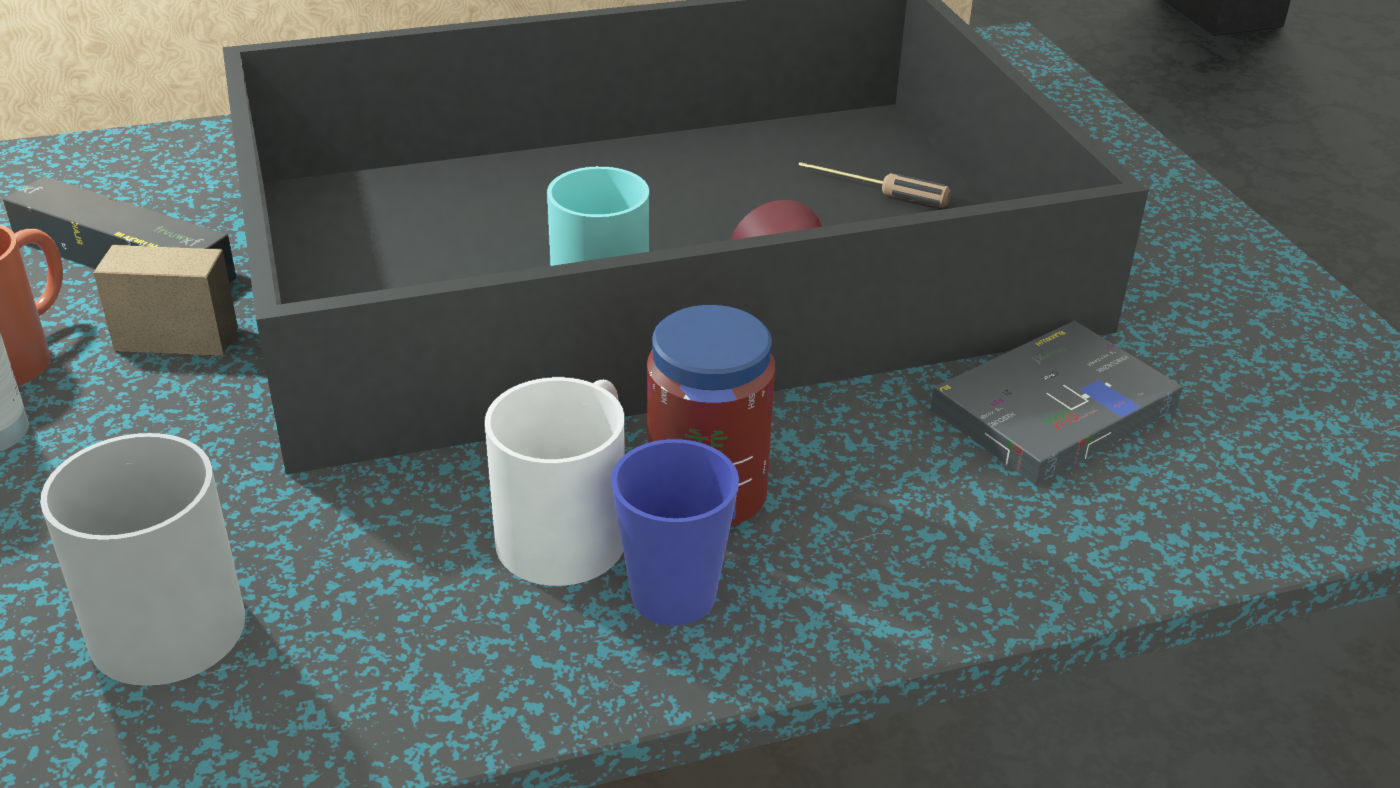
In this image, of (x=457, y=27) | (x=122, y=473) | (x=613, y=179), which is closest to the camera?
(x=122, y=473)

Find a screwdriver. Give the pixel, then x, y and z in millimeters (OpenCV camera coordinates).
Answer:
(903, 188), at (169, -170, 1238)

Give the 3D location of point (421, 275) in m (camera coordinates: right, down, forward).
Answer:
(-0.213, -0.091, 1.144)

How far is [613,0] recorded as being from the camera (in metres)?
1.565

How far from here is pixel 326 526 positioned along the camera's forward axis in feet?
3.019

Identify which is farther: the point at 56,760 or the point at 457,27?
the point at 457,27

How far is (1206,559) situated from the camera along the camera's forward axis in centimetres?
91.2

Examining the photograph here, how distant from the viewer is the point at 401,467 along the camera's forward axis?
0.966 m

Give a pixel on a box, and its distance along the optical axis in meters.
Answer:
(166, 300), 1.033 meters

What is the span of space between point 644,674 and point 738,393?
168 mm

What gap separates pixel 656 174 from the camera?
1278mm

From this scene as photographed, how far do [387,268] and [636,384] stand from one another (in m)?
0.265

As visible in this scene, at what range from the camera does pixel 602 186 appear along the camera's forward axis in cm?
110.3

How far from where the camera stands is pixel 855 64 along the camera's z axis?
1357 mm

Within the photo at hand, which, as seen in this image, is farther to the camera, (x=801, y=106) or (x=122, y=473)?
(x=801, y=106)

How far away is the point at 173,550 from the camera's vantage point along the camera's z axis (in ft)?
2.528

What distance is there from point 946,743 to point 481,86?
97.4 centimetres

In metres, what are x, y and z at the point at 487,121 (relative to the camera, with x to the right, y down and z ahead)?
(-0.182, -0.234, 1.282)

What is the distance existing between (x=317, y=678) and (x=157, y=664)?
3.33 inches
